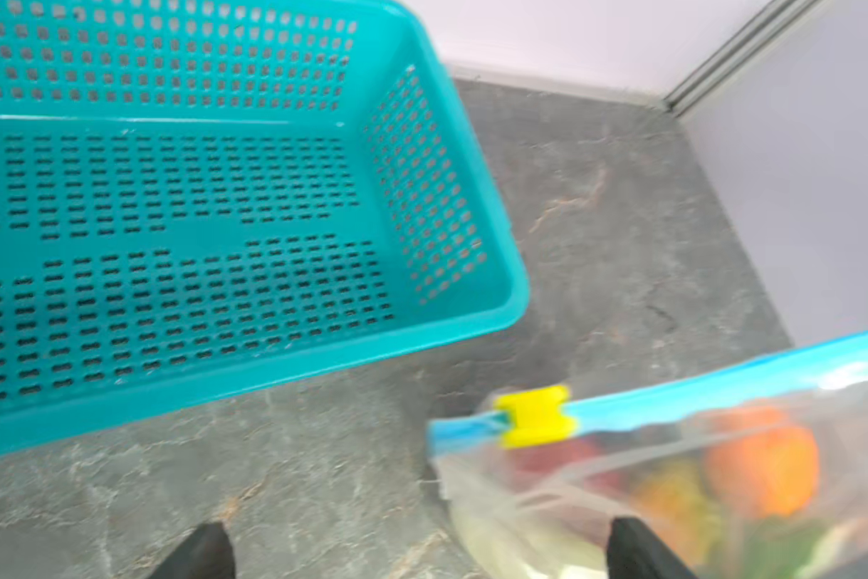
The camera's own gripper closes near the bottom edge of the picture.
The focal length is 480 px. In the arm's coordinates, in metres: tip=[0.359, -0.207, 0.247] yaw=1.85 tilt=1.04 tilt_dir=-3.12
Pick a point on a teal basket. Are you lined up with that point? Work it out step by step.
Teal basket: at (105, 188)
Going straight down, the gripper lands at: (243, 570)
Gap right in the picture ~ -0.129 m
Gap up in the picture ~ 0.216 m
Picture right, in the arm's axes = (cos(yaw), sin(yaw)) = (cos(1.85), sin(1.85)) = (-0.276, 0.961)
Picture up, in the arm's axes = (-sin(yaw), cos(yaw)) = (-0.961, -0.276)
Move = gap right * picture right + gap up * picture up = -0.129 * (-0.276, 0.961) + 0.216 * (-0.961, -0.276) = (-0.172, -0.184) m
New position = tip + move = (0.359, -0.207) + (-0.172, -0.184) = (0.187, -0.391) m
Length of the move = sqrt((-0.172)**2 + (-0.184)**2) = 0.252 m
Lined up (within 0.02 m)? 0.252 >= 0.02, so no
